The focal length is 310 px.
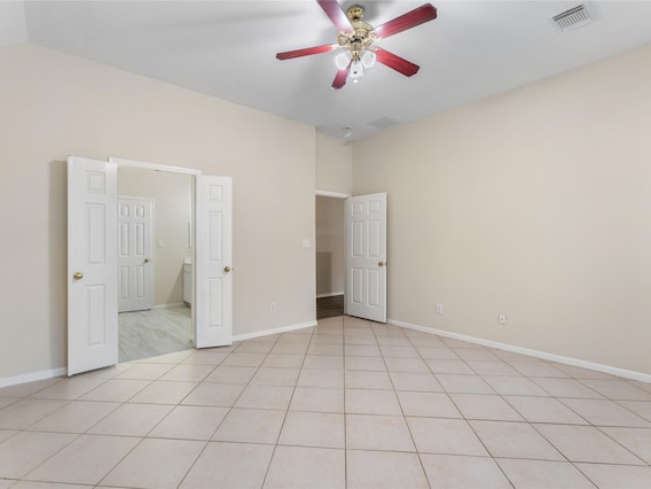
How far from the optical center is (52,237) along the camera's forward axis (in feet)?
9.27

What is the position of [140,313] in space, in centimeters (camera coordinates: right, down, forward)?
(-329, 123, 544)

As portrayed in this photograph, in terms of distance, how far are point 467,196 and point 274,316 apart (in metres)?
3.03

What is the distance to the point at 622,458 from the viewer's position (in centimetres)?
186

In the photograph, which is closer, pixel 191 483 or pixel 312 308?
pixel 191 483

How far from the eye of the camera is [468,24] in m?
2.55

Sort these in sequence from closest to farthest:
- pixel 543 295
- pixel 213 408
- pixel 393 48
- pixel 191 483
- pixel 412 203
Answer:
pixel 191 483 < pixel 213 408 < pixel 393 48 < pixel 543 295 < pixel 412 203

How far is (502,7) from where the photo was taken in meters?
2.38

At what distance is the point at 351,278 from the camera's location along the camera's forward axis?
17.8ft

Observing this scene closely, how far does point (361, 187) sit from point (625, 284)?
11.5 feet

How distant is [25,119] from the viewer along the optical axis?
2.72 m

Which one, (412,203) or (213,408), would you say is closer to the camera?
(213,408)

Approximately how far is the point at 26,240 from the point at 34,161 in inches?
28.4

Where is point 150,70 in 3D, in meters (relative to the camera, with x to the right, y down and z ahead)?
(-1.83, -1.82, 3.21)

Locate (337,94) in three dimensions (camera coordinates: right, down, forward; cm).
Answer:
(14, -177, 369)

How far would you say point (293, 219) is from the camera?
454 cm

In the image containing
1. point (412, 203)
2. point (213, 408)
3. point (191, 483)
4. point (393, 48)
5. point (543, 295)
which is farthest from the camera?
point (412, 203)

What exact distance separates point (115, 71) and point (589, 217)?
504cm

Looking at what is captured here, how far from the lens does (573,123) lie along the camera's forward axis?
3.29 m

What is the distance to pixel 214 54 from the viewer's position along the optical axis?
294cm

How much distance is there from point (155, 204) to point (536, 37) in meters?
6.11

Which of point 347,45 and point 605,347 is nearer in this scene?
point 347,45

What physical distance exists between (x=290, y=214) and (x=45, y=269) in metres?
2.77
